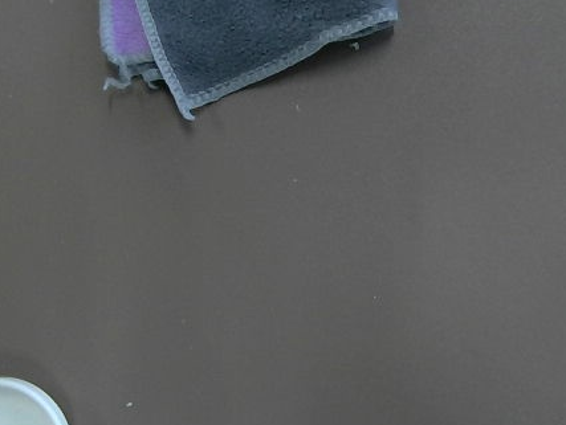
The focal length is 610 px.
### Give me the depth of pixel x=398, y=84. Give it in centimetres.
Approx. 27 cm

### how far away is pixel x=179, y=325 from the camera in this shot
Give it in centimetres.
Approx. 29 cm

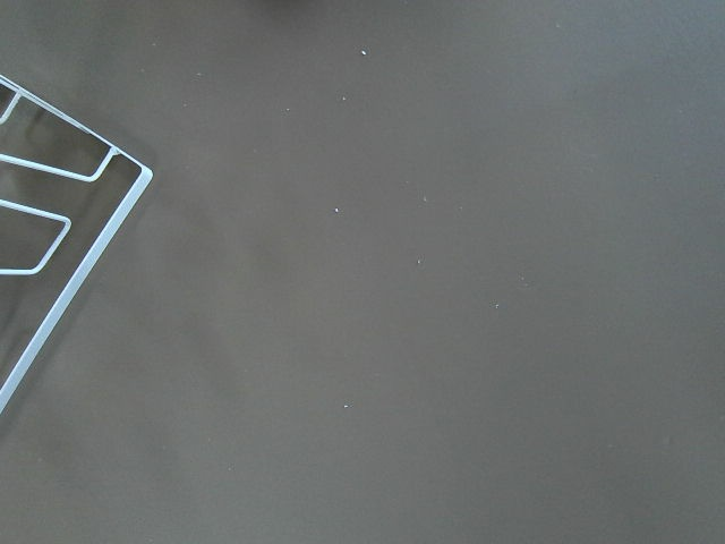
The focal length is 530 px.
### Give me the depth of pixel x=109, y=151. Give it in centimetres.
Approx. 36 cm

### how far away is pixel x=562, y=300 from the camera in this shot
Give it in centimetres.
Approx. 35 cm

